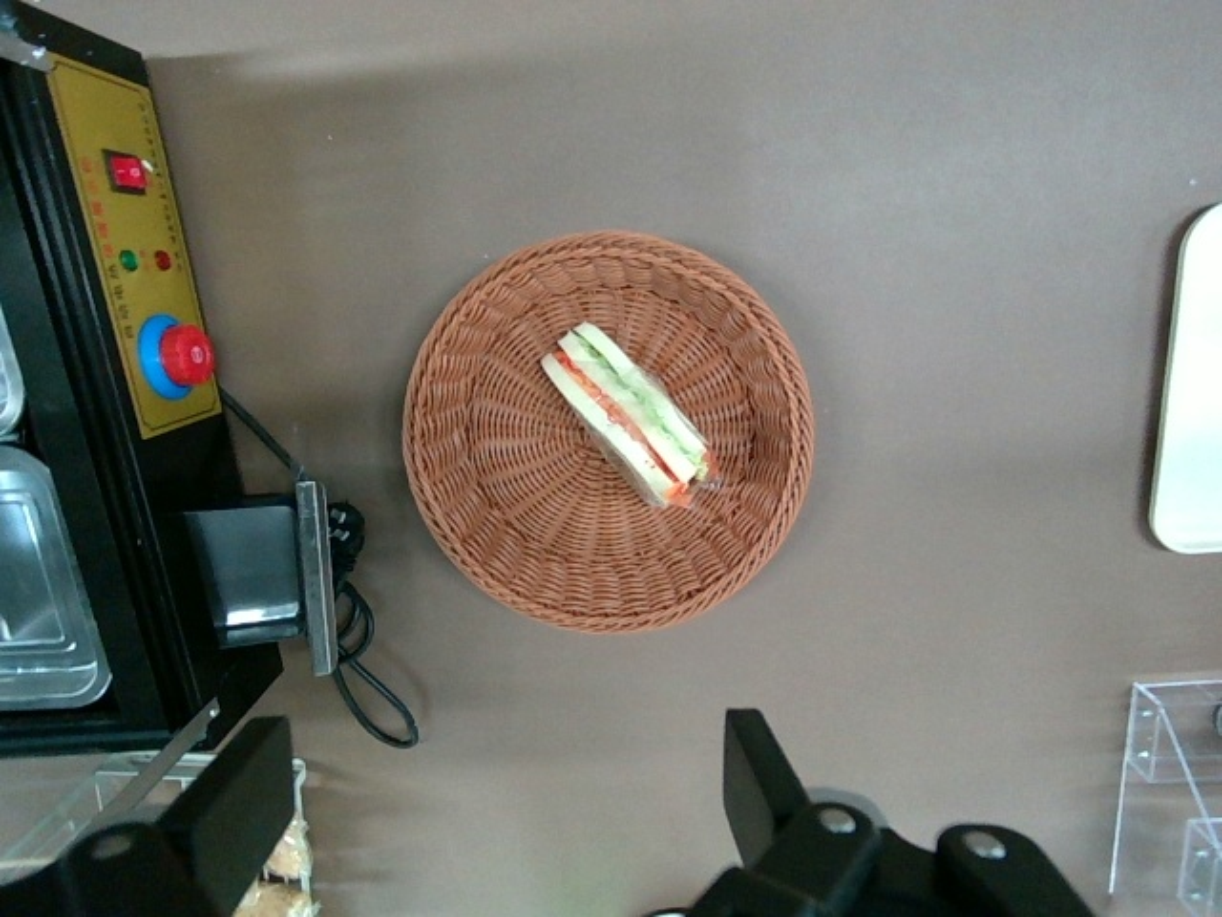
(1) Let me check the distance from the sandwich at (625, 409) to the basket at (524, 505). Use cm.
Solution: It comes to 14.6 centimetres.
